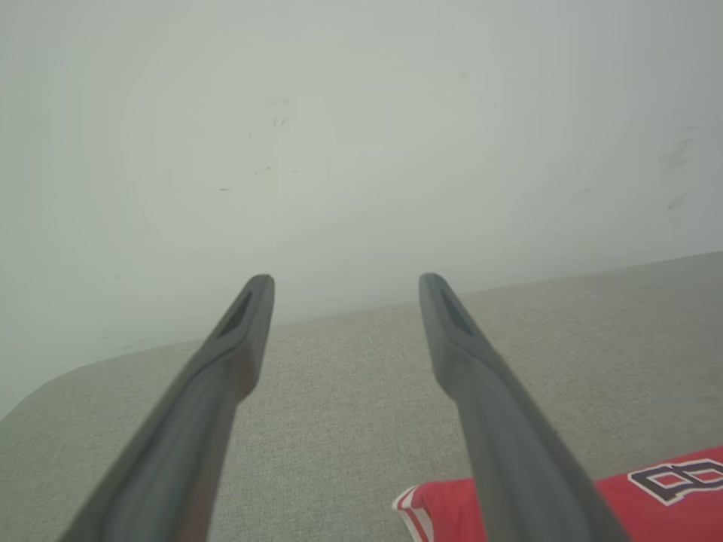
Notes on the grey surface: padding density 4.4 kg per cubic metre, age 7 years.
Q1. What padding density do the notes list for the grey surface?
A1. 4.4 kg per cubic metre

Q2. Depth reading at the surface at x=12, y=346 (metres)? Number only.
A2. 0.658

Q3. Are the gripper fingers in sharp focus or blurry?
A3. Somewhat blurry

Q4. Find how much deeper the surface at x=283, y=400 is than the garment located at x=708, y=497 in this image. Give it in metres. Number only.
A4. 0.149

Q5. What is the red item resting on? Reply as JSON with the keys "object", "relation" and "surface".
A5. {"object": "red fabric item", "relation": "on", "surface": "grey fabric-like surface"}

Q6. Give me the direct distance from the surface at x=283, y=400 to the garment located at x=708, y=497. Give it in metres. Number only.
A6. 0.306

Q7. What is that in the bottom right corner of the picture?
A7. It is a piece of red fabric with white and dark trim and lettering, probably a sports jersey.

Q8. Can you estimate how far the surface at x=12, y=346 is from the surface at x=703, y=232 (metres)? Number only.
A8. 1.400

